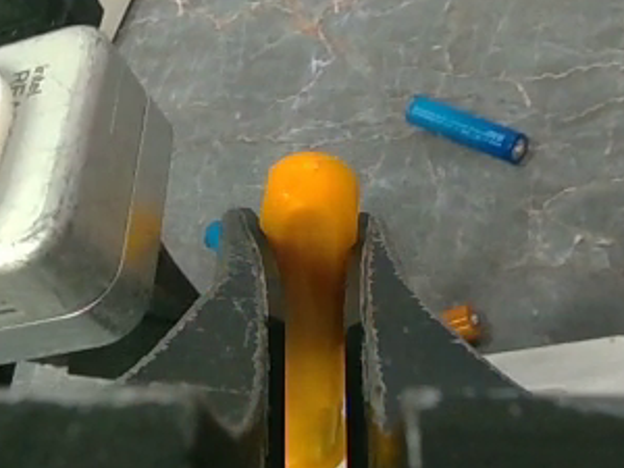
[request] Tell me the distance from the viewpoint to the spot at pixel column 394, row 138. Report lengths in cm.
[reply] approx. 28.1 cm
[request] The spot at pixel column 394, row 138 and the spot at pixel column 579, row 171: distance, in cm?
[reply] approx. 6.7 cm
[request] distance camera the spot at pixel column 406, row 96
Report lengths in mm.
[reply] approx. 284 mm
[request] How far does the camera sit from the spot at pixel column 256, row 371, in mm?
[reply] approx. 89 mm
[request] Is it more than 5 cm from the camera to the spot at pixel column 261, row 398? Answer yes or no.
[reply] yes
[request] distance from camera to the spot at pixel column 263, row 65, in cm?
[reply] approx. 32.9 cm
